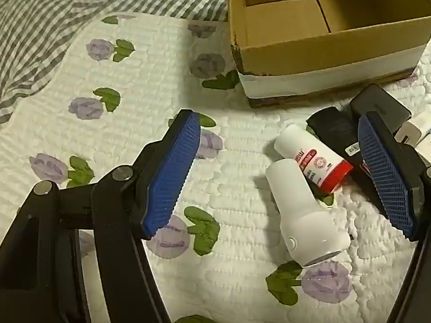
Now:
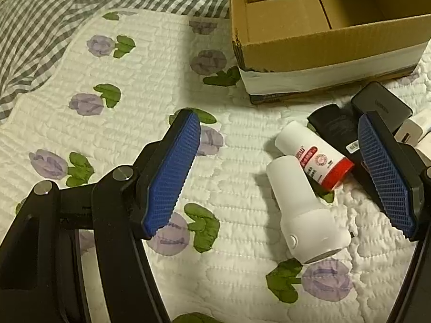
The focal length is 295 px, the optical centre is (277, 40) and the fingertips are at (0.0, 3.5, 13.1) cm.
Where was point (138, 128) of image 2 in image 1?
[138, 132]
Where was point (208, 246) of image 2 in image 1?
[208, 249]
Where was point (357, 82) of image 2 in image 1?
[356, 85]
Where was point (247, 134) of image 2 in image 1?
[246, 137]
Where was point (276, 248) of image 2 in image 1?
[276, 251]
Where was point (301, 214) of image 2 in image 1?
[300, 216]
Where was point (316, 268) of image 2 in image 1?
[316, 270]
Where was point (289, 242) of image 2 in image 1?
[288, 244]
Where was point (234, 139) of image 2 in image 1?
[233, 143]
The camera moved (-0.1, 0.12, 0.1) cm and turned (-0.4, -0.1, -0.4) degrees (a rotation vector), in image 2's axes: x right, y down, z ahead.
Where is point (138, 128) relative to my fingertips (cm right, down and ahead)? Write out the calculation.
Match in image 1: (138, 132)
Lens distortion: too large to triangulate
Estimated depth ≈ 27.5 cm
Right of the camera ≈ -14.5 cm
Down from the camera ≈ 9.3 cm
From the fingertips = (right, down, depth) - fingertips = (-14.5, 9.3, 27.5) - (0.0, 3.5, 13.1) = (-14.5, 5.8, 14.4) cm
Between the fingers? no
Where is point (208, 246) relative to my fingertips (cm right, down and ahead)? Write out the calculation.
Match in image 1: (208, 249)
Lens distortion: too large to triangulate
Estimated depth ≈ 19.1 cm
Right of the camera ≈ -5.6 cm
Down from the camera ≈ 16.8 cm
From the fingertips = (right, down, depth) - fingertips = (-5.6, 16.8, 19.1) - (0.0, 3.5, 13.1) = (-5.6, 13.3, 6.0) cm
Between the fingers? no
